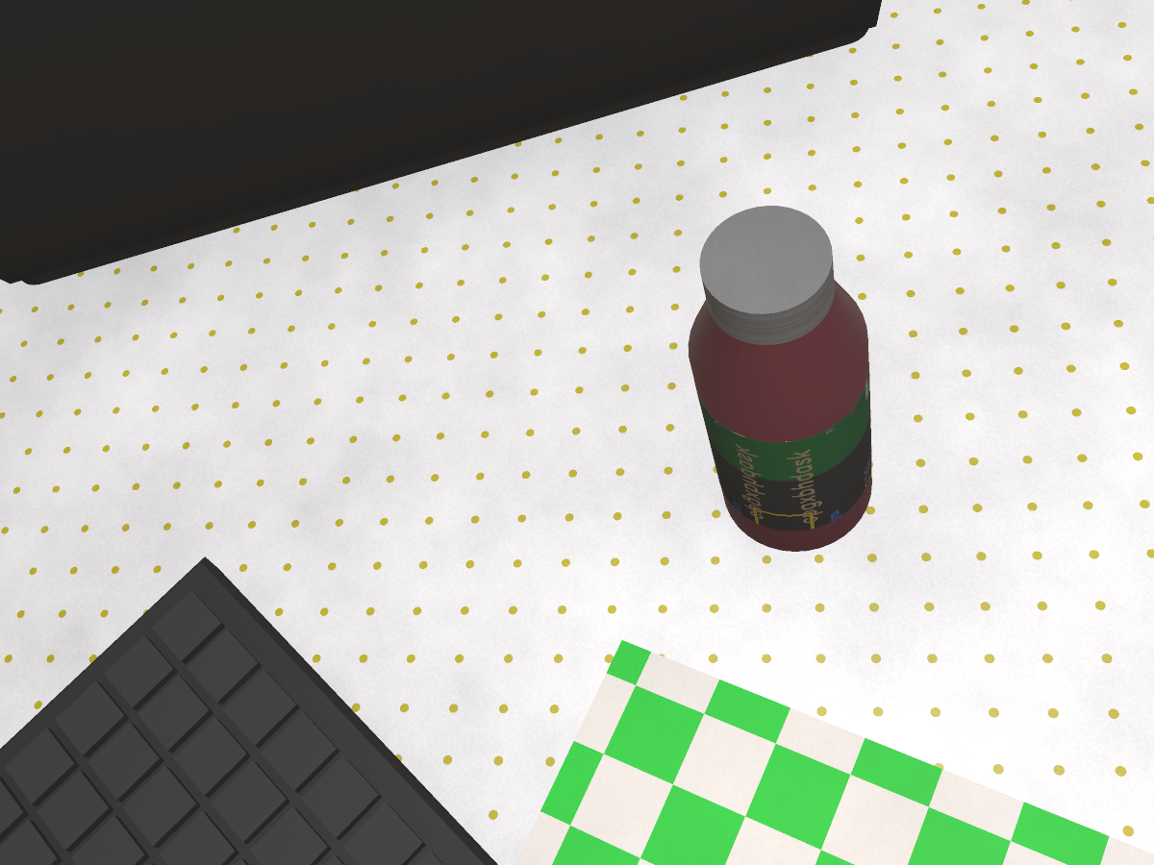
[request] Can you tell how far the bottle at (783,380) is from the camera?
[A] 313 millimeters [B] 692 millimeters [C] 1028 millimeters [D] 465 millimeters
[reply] [A] 313 millimeters
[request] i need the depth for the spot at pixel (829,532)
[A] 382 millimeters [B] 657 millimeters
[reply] [A] 382 millimeters
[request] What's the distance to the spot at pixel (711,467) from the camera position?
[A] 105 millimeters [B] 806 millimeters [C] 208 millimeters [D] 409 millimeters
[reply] [D] 409 millimeters
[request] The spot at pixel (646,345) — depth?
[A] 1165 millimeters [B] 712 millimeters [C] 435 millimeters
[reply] [C] 435 millimeters
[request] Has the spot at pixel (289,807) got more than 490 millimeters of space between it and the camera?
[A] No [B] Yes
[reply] [A] No
